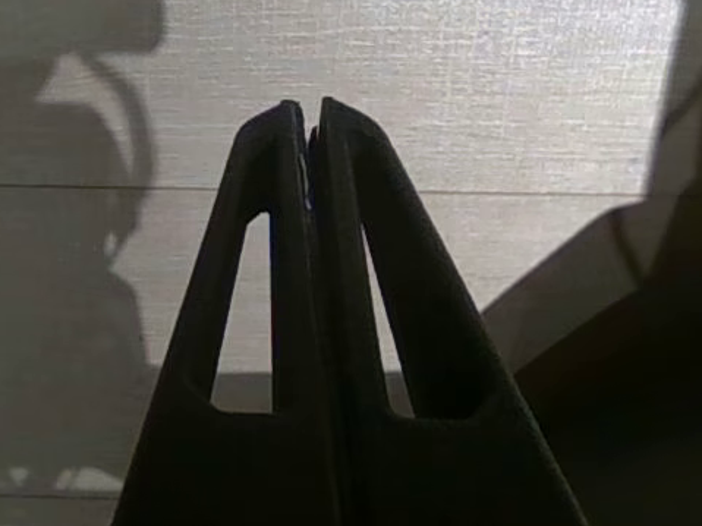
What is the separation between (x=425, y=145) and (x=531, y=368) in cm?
14.0

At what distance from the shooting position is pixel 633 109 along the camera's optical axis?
45.8 centimetres

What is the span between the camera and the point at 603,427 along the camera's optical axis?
1.781 feet

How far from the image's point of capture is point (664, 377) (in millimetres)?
532

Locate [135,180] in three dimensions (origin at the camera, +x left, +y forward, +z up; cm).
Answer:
(10.4, 44.7, 4.0)

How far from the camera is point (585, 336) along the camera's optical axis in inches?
20.30

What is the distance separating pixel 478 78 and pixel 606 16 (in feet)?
0.20

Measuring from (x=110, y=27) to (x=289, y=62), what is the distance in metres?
0.08

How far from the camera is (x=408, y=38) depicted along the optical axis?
16.90 inches

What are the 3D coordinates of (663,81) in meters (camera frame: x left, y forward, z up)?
(-0.141, 0.452, 0.085)

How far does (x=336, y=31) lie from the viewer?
424mm

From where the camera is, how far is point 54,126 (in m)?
0.43

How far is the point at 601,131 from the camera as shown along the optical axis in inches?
18.17

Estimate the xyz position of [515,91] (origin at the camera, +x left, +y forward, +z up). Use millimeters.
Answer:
(-74, 447, 80)

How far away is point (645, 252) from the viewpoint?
0.49 m

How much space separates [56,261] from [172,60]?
0.396 ft
